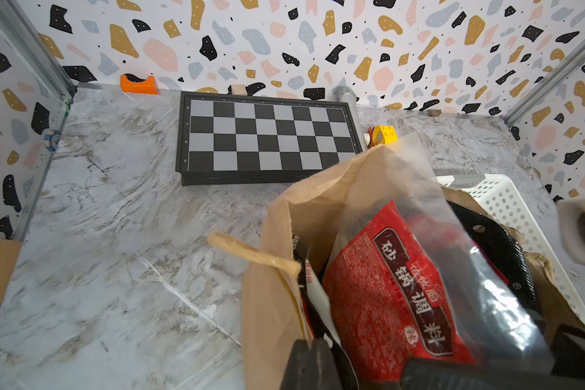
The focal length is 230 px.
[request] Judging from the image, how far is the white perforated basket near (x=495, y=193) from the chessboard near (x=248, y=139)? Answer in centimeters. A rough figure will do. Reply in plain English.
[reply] About 54 cm.
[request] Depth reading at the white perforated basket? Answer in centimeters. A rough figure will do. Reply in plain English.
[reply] Close to 52 cm.
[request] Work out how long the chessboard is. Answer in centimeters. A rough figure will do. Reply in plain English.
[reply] Best guess, 35 cm.
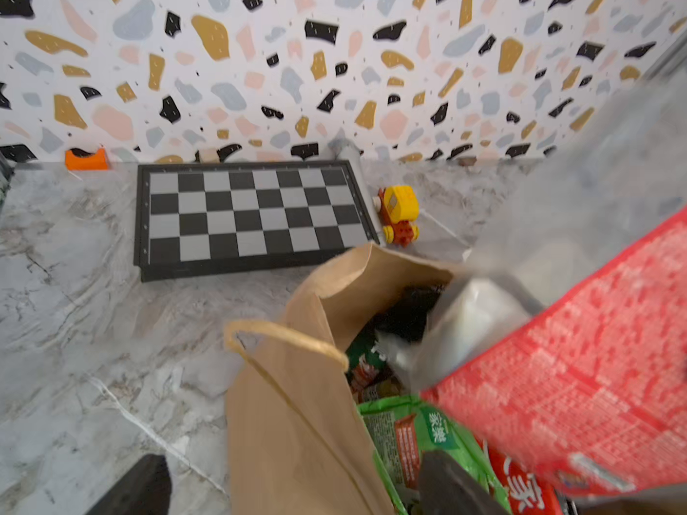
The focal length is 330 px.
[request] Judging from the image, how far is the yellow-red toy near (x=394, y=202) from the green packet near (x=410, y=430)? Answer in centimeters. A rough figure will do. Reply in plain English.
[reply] About 37 cm.
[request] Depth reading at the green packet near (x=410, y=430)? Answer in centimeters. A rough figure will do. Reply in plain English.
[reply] Close to 25 cm.
